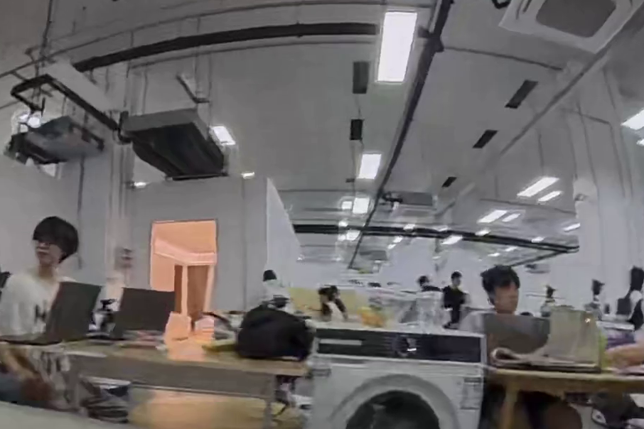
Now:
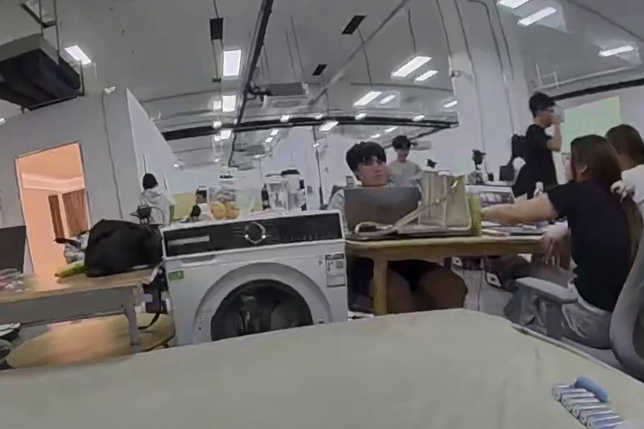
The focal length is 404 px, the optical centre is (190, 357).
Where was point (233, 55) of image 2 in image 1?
[372, 159]
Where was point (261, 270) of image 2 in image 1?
[403, 382]
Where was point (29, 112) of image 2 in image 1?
[173, 182]
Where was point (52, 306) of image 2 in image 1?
[195, 376]
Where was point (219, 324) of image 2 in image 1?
[351, 427]
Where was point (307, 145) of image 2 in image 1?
[427, 256]
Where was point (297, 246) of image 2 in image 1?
[439, 364]
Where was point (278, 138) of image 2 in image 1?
[400, 246]
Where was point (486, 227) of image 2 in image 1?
[609, 366]
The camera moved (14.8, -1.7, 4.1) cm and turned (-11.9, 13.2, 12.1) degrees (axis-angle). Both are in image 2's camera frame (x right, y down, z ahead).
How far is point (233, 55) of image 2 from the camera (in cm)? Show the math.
Match in image 1: (372, 159)
Lens distortion: too large to triangulate
Estimated depth ≈ 559.6 cm
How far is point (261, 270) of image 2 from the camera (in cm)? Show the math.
Match in image 1: (403, 382)
Lens distortion: too large to triangulate
Estimated depth ≈ 125.8 cm
